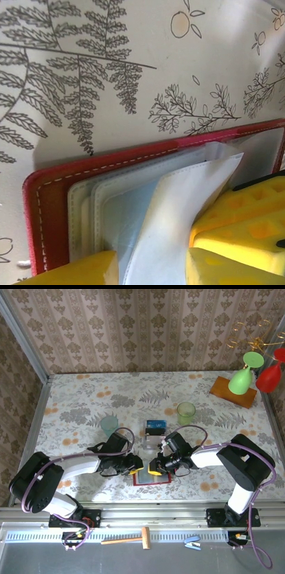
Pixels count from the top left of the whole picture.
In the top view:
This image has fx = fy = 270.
Aiming the tool tip at the card holder seen at 49,199 without moving forward requires 3.0 cm left and 2.9 cm up.
Relative to the gripper's fingertips, the pale inner leaf seen at 179,206 is positioned 1.2 cm right, 0.6 cm up and 2.5 cm forward.
The card holder seen at 49,199 has a depth from the camera of 7.7 cm.
